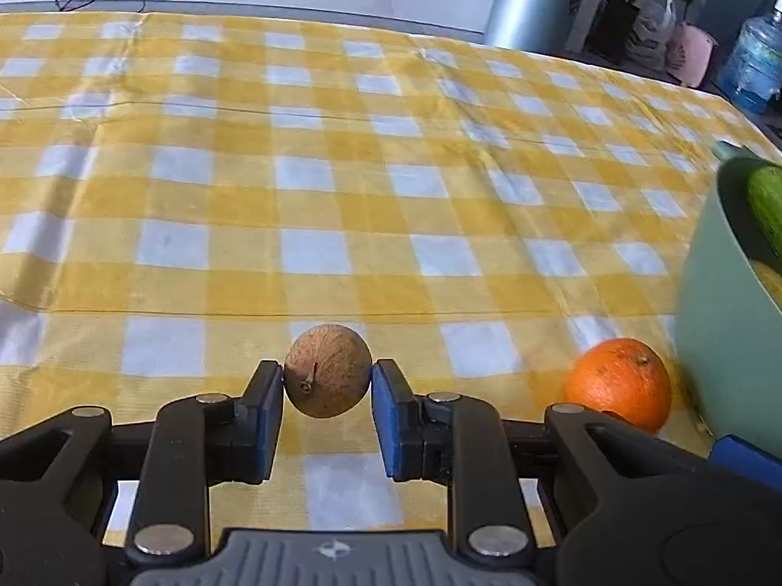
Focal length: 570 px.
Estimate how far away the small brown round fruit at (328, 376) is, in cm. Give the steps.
Physical size: about 2.6 cm
Edge pixels: (328, 324), (328, 417)
Size in the image = 417 - 324 = 93 px
Depth = focal length * physical size / size in the image = 570 * 2.6 / 93 = 15.9 cm
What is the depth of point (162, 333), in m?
0.20
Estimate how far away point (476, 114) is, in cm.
38.1
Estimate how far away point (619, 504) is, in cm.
6.0
